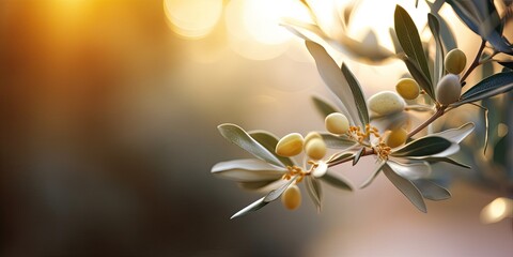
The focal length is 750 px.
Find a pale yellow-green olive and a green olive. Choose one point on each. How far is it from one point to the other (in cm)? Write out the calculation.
Pale yellow-green olive: pixel (386, 103), depth: about 41.9 cm
Green olive: pixel (448, 89), depth: about 38.4 cm
Difference in the image plane: about 2.6 cm
Depth difference = 41.9 - 38.4 = 3.5 cm
Distance = sqrt(difference in the image plane^2 + depth difference^2) = sqrt(2.6^2 + 3.5^2) = 4.4 cm
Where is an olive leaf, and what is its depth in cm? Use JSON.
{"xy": [412, 44], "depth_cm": 41.3}
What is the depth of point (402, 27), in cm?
40.9
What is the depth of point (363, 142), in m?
0.428
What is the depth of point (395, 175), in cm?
40.6
